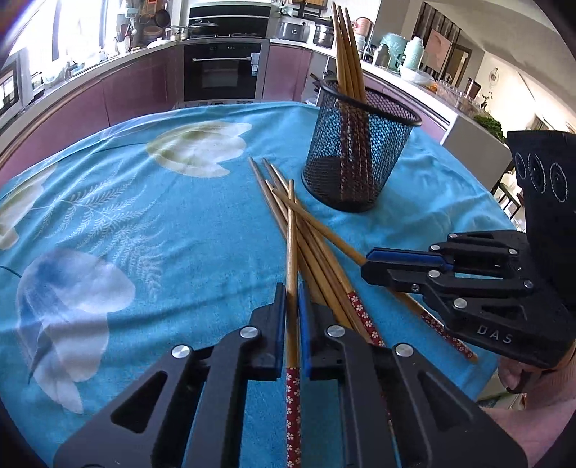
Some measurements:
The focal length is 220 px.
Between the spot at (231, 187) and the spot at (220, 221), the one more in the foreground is the spot at (220, 221).
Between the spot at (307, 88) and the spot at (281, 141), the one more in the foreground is the spot at (281, 141).
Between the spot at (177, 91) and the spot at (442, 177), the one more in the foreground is the spot at (442, 177).
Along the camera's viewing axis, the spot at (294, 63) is 1755 mm out.
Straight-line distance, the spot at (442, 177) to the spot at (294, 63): 2181 mm.
